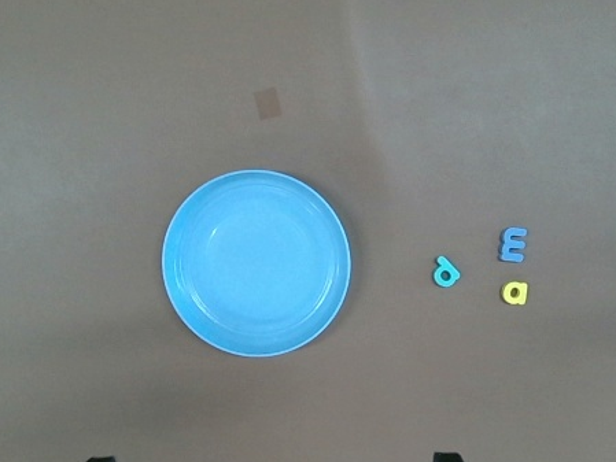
### How broad is the blue plate in cm? Round it. Say it as you would aloud.
twenty centimetres

